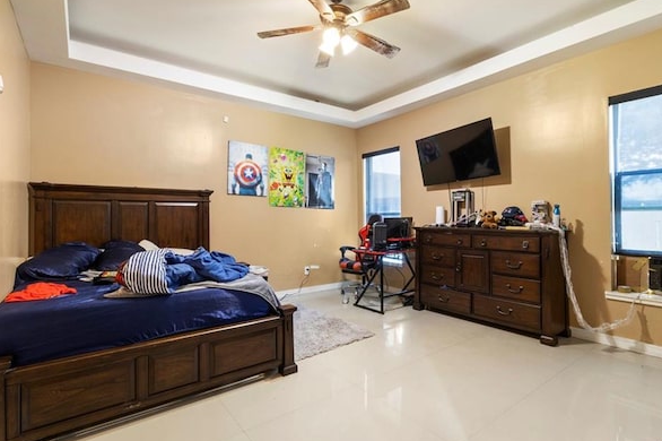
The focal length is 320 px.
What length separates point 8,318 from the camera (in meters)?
1.70

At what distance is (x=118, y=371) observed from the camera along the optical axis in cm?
188

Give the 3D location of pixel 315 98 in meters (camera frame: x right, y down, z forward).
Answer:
(-0.23, -1.84, 4.93)

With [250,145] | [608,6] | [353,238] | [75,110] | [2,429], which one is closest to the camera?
[2,429]

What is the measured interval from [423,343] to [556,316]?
1.29m

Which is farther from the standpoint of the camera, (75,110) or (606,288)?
(75,110)

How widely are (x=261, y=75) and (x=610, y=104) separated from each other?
3701 mm

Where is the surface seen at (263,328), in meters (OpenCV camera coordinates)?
(-0.49, 0.80, 2.38)

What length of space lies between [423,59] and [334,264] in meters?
3.28

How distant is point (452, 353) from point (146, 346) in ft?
7.69

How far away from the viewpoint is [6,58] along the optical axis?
2.36m

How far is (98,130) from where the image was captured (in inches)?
142

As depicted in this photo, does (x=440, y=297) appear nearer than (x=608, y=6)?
No

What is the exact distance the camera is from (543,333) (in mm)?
2926

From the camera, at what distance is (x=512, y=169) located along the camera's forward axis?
3629 mm

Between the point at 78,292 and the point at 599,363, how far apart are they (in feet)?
13.0

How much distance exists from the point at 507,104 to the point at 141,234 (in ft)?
14.6

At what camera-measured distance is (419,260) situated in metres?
4.08

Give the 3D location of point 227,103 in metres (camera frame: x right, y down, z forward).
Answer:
(-1.39, -1.58, 4.43)

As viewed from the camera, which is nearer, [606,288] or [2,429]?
[2,429]

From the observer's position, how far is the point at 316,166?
5.26 metres

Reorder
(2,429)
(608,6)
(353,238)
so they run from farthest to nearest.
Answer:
1. (353,238)
2. (608,6)
3. (2,429)

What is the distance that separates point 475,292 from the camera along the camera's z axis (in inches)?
137
